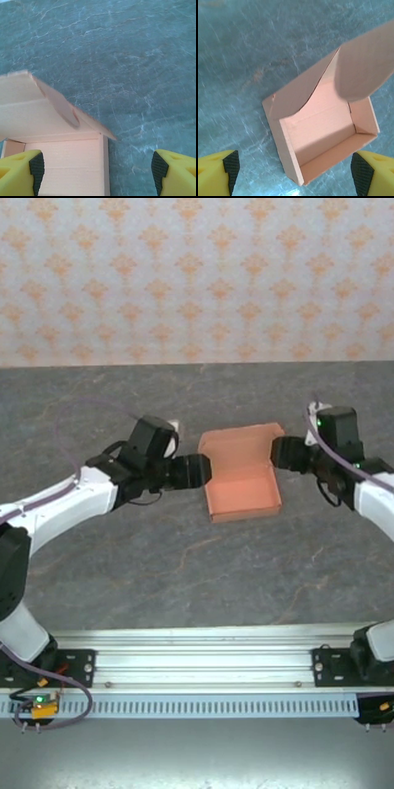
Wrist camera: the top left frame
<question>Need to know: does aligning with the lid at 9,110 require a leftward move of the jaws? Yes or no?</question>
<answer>yes</answer>
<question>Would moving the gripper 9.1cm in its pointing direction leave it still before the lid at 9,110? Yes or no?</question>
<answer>no</answer>
